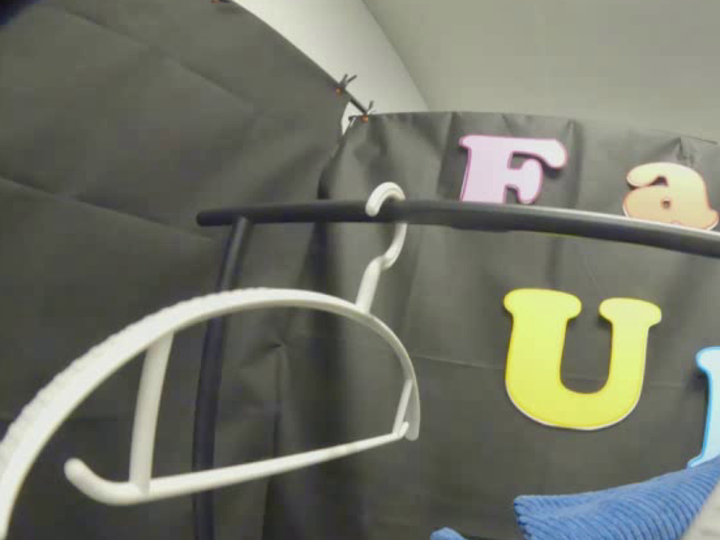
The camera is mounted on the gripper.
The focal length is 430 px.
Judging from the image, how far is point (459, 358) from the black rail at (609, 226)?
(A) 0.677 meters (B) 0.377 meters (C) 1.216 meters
A

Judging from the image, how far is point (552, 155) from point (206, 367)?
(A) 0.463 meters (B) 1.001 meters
B

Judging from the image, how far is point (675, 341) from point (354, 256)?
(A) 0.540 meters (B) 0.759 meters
B

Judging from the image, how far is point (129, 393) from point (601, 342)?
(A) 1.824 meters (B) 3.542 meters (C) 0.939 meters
C

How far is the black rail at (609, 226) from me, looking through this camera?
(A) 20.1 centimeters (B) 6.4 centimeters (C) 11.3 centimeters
A

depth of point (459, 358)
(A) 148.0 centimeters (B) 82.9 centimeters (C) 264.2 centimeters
B

